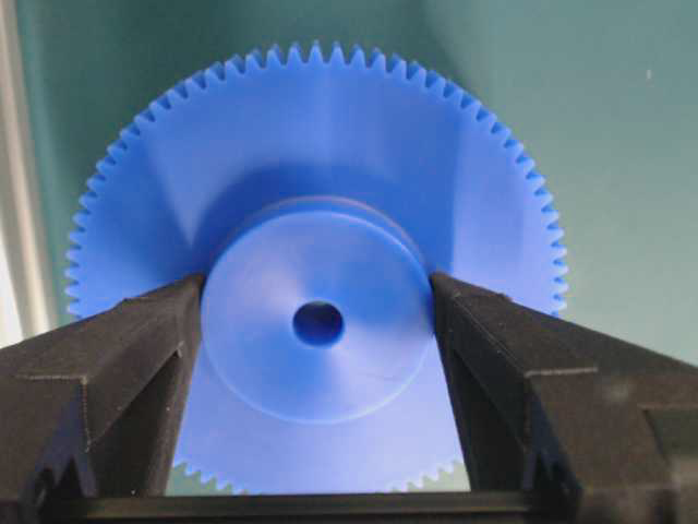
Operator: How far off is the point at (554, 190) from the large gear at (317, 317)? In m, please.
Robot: The 3D distance between the large gear at (317, 317) and the point at (554, 190) comes to 0.091 m.
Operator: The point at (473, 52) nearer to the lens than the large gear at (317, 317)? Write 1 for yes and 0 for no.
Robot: 0
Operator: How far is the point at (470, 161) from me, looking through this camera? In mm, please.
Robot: Relative to the camera, the point at (470, 161) sits at a depth of 159 mm.
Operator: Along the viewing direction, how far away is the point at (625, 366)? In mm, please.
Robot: Looking through the camera, the point at (625, 366) is about 100 mm away.
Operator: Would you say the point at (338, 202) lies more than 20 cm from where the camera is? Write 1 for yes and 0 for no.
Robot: 0
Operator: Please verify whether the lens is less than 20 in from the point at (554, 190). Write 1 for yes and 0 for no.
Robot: 1
